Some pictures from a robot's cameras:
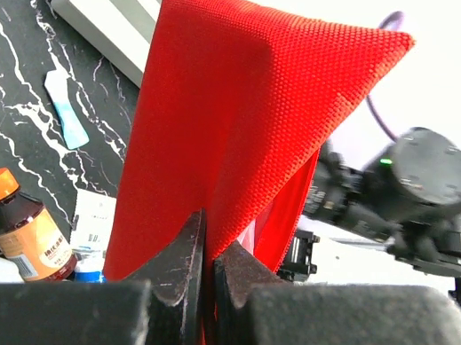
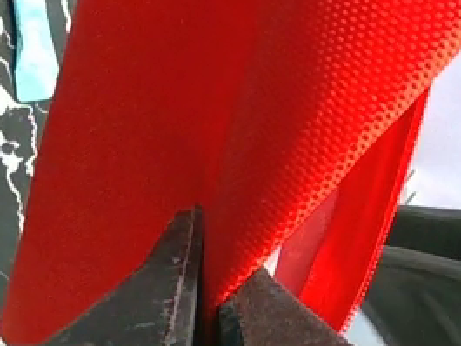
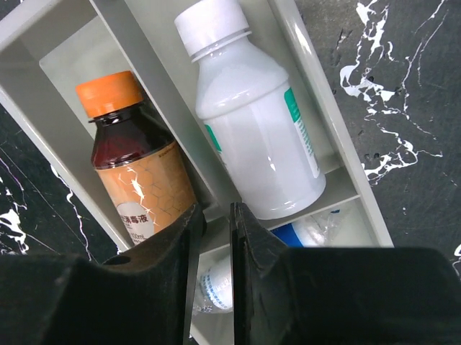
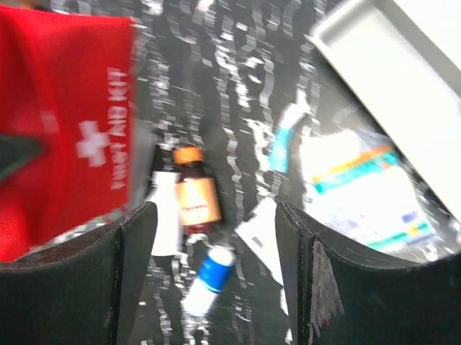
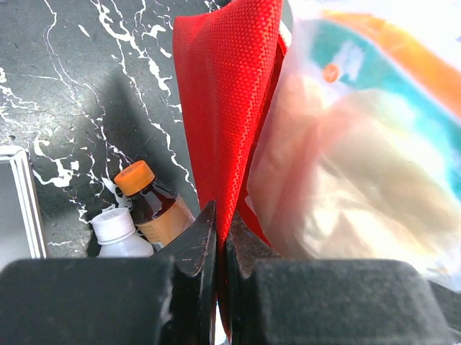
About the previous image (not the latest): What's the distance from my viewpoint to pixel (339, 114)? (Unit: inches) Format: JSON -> {"answer_in": 11.7}
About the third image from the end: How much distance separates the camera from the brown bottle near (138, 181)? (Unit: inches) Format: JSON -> {"answer_in": 5.4}
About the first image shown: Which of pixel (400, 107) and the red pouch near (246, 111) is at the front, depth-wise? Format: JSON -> {"answer": "red pouch near (246, 111)"}
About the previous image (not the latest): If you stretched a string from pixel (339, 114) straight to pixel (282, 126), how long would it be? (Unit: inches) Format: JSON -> {"answer_in": 2.4}
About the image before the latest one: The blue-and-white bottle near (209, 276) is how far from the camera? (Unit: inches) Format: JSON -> {"answer_in": 12.4}
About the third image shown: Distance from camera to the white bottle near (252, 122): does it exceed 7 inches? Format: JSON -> {"answer": false}
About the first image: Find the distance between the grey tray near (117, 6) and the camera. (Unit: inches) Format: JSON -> {"answer_in": 15.6}
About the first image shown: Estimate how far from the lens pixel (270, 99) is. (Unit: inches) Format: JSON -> {"answer_in": 3.7}
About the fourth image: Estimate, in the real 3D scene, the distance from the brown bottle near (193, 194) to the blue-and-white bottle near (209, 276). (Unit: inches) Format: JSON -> {"answer_in": 3.7}
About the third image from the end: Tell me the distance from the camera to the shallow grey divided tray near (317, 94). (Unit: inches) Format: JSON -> {"answer_in": 4.9}
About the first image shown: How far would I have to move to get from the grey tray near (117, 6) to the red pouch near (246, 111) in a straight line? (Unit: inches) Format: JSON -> {"answer_in": 14.5}
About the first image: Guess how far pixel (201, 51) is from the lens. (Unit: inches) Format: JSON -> {"answer_in": 5.1}
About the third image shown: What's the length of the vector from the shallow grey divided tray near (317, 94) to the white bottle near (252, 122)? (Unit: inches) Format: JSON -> {"answer_in": 1.2}
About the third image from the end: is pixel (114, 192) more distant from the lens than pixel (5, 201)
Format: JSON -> {"answer": false}
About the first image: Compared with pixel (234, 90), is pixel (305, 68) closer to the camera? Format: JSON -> {"answer": true}
